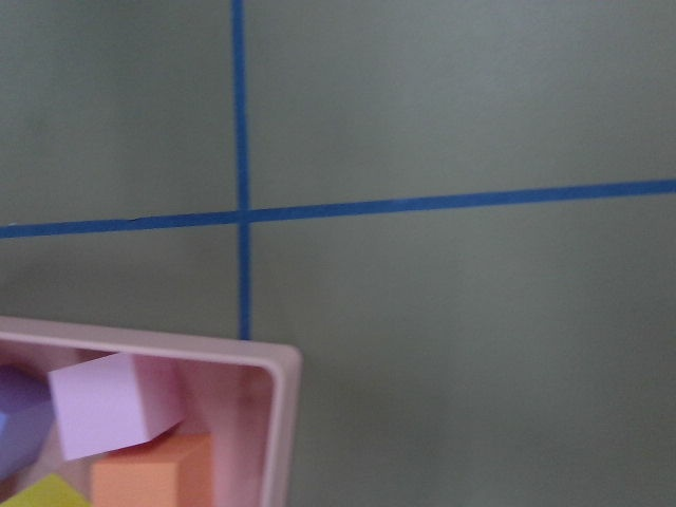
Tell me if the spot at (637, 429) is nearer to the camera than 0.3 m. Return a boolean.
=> false
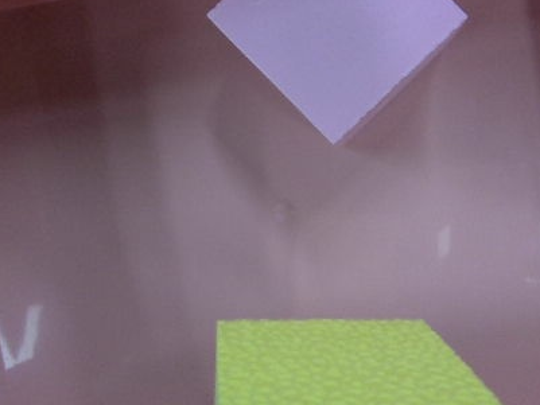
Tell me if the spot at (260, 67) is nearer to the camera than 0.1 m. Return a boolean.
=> false
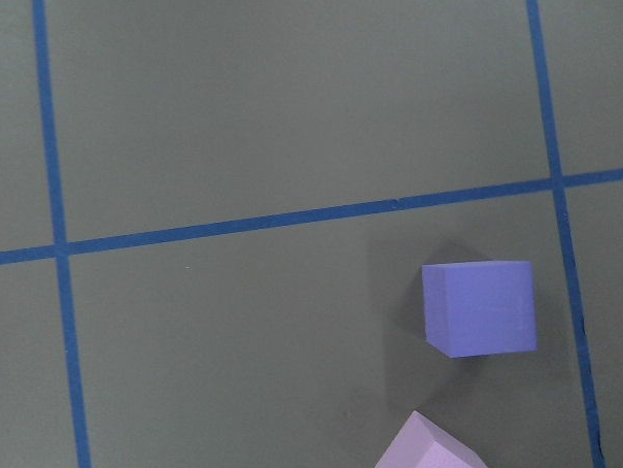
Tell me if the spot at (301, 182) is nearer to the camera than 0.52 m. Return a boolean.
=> true
